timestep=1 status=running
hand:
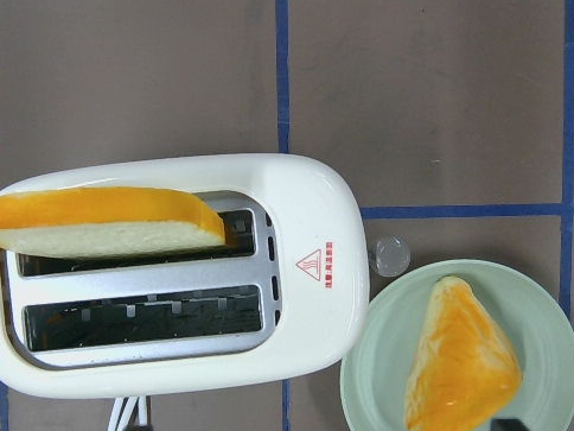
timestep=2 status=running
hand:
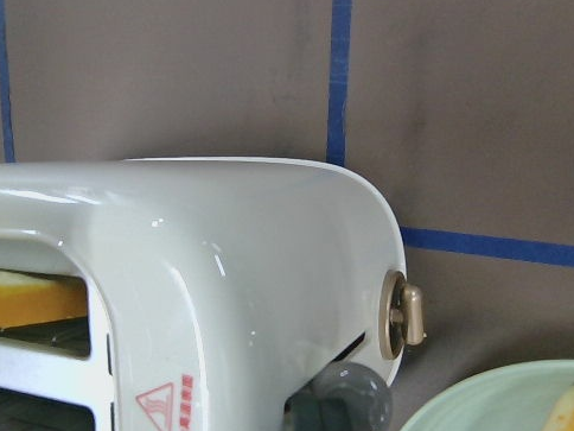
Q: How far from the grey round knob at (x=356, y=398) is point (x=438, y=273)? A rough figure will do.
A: That's roughly 14 cm.
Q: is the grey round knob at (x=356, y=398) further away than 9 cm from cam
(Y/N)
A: Y
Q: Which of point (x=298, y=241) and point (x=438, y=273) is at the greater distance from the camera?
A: Point (x=438, y=273) is farther.
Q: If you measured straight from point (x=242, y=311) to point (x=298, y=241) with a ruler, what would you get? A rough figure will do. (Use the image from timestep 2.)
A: Roughly 4 cm.
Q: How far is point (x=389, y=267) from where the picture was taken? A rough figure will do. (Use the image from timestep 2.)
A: I'd estimate 25 cm.
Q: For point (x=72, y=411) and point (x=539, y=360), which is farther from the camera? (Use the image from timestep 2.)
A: Farther: point (x=539, y=360)
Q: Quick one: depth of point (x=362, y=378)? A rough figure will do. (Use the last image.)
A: Point (x=362, y=378) sits about 15 cm away.
